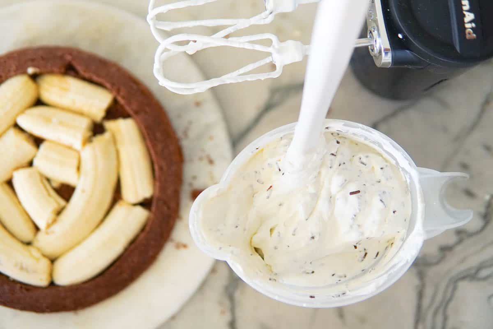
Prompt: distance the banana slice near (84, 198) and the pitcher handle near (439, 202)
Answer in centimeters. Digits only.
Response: 33.1

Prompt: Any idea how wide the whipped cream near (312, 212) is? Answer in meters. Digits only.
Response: 0.121

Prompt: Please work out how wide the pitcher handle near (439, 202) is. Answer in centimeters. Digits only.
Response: 3.9

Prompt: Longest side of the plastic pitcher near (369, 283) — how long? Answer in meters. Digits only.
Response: 0.214

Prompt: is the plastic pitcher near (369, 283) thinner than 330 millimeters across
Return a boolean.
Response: True

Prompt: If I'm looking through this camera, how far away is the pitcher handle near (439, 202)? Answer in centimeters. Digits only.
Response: 55.4

